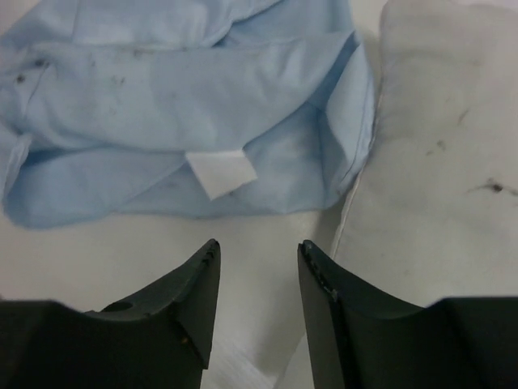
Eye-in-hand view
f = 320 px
Does the claw lie to the left of the pillow at pixel <429, 230> here?
Answer:
yes
To reach the thin light blue fabric pillowcase at pixel <125, 93>, which way would the pillow at pixel <429, 230> need to slide across the image, right or left?
Answer:
left
The pillow at pixel <429, 230> stays put; to reach it, must the thin light blue fabric pillowcase at pixel <125, 93> move farther from the camera or closer to it?
Answer:
closer
Vertically in the frame, which direction is the thin light blue fabric pillowcase at pixel <125, 93> from the pillow at pixel <429, 230>: down or up?
Answer:
up
